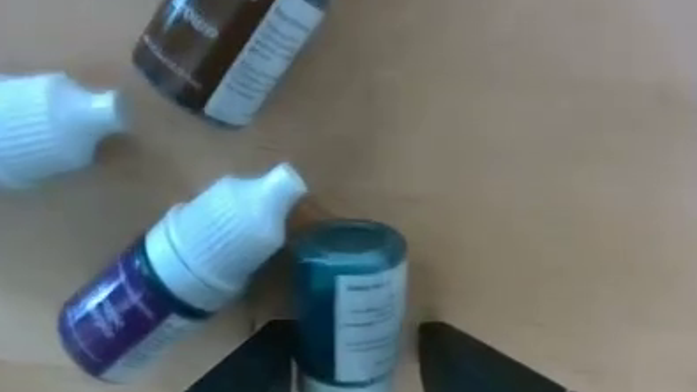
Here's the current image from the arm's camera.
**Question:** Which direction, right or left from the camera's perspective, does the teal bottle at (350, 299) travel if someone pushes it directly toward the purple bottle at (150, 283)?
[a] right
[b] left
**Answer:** b

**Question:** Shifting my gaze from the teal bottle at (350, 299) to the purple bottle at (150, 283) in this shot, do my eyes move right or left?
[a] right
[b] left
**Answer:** b

